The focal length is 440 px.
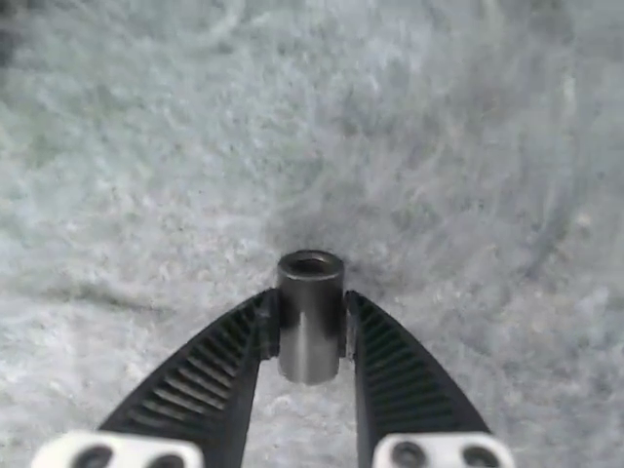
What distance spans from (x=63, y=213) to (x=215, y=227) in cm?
4.2

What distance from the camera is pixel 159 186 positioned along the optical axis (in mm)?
120

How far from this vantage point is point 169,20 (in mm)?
105

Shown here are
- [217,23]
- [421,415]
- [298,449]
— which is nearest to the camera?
[421,415]

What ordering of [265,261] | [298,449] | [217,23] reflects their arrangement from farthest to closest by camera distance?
[298,449] > [265,261] > [217,23]

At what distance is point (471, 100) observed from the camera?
0.359 feet

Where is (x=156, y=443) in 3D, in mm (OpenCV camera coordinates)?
(-28, 35, 74)

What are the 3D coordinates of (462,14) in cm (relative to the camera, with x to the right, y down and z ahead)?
(3.3, -5.1, 10.3)

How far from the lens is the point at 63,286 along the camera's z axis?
0.131m

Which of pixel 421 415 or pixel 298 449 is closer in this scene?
pixel 421 415

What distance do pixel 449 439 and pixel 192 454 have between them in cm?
4.3

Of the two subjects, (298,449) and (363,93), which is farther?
(298,449)

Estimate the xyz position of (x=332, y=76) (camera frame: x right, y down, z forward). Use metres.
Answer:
(0.003, -0.039, 0.109)

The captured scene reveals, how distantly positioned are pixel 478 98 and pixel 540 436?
11.0 cm

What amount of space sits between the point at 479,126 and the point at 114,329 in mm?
120

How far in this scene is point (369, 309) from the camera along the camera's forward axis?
0.113 m

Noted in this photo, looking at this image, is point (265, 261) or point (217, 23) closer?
point (217, 23)

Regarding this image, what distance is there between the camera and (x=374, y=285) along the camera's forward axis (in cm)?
12.9

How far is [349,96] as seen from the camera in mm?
110

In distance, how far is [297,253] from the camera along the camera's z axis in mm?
122

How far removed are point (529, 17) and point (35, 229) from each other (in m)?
0.140

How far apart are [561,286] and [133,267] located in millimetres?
123

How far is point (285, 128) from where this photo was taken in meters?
0.113
